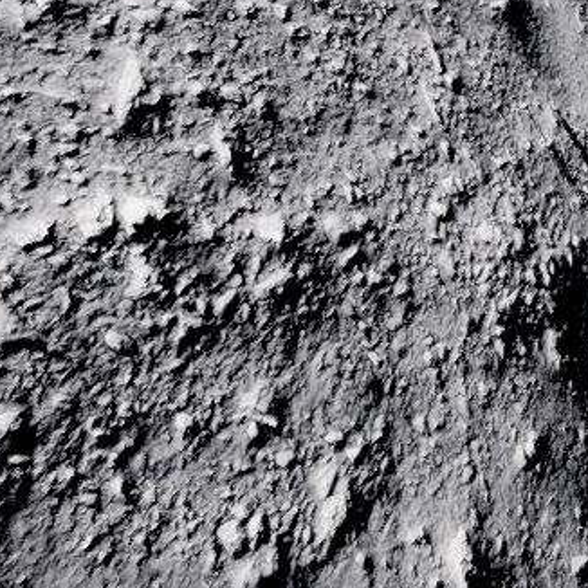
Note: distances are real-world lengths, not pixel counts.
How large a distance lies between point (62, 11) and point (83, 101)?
9.3 inches

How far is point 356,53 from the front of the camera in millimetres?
1760

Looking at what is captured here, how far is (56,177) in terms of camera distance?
1.20 m

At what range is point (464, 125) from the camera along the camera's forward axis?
6.17ft

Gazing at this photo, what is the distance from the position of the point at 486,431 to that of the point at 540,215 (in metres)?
0.84

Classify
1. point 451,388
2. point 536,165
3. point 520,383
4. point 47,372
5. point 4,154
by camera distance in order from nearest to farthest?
point 47,372, point 4,154, point 451,388, point 520,383, point 536,165

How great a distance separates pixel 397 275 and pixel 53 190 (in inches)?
32.5

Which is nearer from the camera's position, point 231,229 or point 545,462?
point 231,229

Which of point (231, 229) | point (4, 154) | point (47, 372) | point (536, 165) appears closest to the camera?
point (47, 372)

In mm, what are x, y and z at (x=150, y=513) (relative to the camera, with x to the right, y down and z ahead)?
(-247, 386, 1051)

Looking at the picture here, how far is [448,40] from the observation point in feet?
6.64

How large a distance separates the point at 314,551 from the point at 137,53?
1.17m

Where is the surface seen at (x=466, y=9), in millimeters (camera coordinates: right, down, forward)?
(670, -1096, 2162)

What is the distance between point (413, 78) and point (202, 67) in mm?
739

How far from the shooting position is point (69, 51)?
1.31m

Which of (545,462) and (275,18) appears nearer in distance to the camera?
(545,462)

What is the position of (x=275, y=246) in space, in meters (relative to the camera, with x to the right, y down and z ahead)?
(-0.04, -0.11, 1.37)

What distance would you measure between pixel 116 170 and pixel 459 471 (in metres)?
1.04

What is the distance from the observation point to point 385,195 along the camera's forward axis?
159 cm

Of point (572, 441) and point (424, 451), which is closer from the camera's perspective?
point (424, 451)

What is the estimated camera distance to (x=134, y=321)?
1.16m

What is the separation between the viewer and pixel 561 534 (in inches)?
56.8

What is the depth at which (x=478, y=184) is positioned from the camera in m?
1.80
